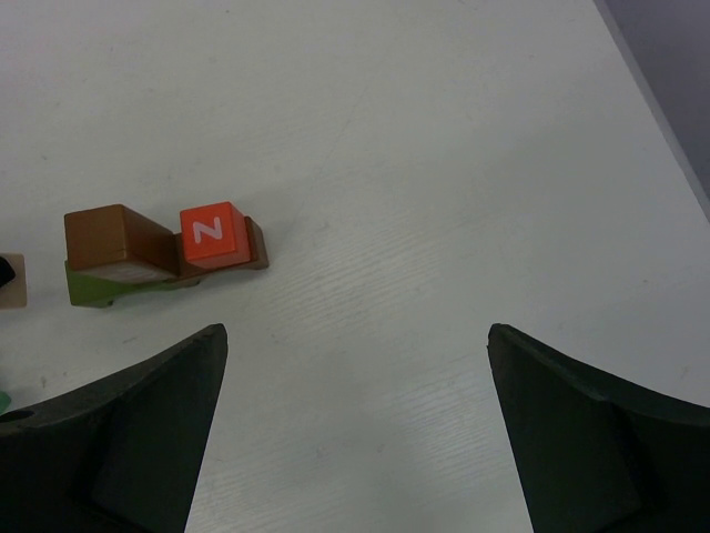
Turning the photo 90 degrees so its right edge becomes the bottom, would the brown block at (x=114, y=244) be above or below the gripper? Answer in JSON.
=> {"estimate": "above"}
If the gripper pushed the brown block at (x=114, y=244) sideways away from itself, which way would the brown block at (x=114, y=244) slide, left or right, from the camera's view? Answer in JSON.
=> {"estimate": "left"}
Which word, right or left, makes 'the red-orange cube at (x=215, y=238) is not to the ___ of the gripper' true from the camera's view? Answer in JSON.
=> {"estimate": "right"}
